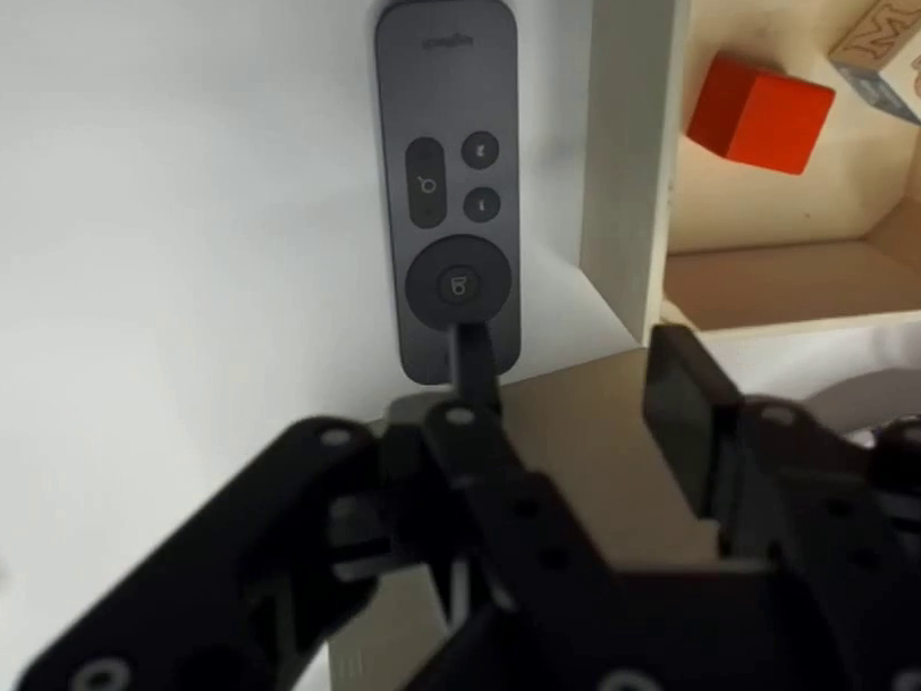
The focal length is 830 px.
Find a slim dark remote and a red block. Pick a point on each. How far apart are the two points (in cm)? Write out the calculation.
Slim dark remote: at (448, 101), depth: about 26.9 cm
Red block: at (762, 115), depth: about 26.0 cm
Gap in the image plane: about 9.8 cm
Depth gap = 26.9 - 26.0 = 0.9 cm
Distance = sqrt(gap in the image plane^2 + depth gap^2) = sqrt(9.8^2 + 0.9^2) = 9.8 cm
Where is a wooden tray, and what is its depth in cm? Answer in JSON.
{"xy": [633, 101], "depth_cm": 24.7}
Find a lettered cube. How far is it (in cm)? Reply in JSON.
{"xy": [917, 55], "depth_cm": 25.8}
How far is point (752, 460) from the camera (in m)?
0.113
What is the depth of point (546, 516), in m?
0.095
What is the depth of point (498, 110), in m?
0.273
